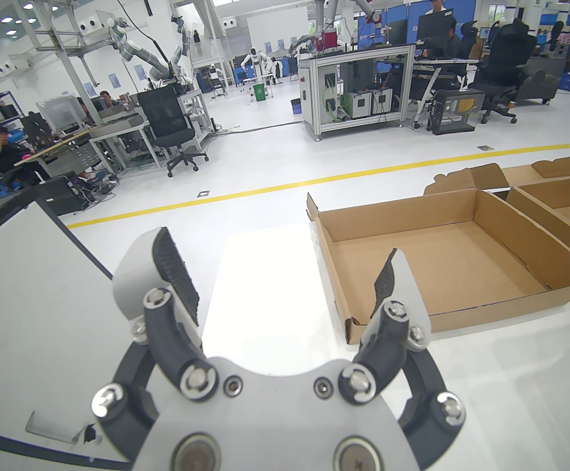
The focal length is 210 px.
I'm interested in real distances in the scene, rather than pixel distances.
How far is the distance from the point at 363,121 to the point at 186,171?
2.542m

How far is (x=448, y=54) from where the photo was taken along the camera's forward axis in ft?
7.822

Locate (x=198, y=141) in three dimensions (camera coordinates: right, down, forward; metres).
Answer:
(-1.279, -1.551, 3.396)

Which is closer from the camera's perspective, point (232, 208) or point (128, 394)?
point (128, 394)

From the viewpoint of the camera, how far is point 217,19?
482.0 centimetres

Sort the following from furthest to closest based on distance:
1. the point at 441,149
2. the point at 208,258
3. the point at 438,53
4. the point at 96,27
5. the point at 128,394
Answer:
the point at 96,27, the point at 438,53, the point at 441,149, the point at 208,258, the point at 128,394

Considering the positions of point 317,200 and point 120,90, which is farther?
point 120,90

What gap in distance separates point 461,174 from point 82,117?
4970mm

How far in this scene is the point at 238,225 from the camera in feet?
5.860

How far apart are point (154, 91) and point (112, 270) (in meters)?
2.457

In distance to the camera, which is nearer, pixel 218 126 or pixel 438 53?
pixel 438 53

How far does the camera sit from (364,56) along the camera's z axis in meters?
2.474

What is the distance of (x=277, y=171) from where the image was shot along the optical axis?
2.443 metres

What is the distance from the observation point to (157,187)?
2695 millimetres

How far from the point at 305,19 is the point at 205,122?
365.5 cm

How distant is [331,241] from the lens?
1.397ft

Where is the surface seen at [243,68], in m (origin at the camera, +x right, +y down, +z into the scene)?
(-0.995, -4.868, 5.939)

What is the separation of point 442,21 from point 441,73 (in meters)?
0.598

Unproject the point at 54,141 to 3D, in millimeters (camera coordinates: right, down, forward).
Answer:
(-3119, -1334, 2716)

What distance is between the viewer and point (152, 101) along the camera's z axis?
271.6 cm

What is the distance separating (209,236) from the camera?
1740 millimetres

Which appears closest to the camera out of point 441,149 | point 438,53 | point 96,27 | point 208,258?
point 208,258

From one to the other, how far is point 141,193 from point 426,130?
3725 mm
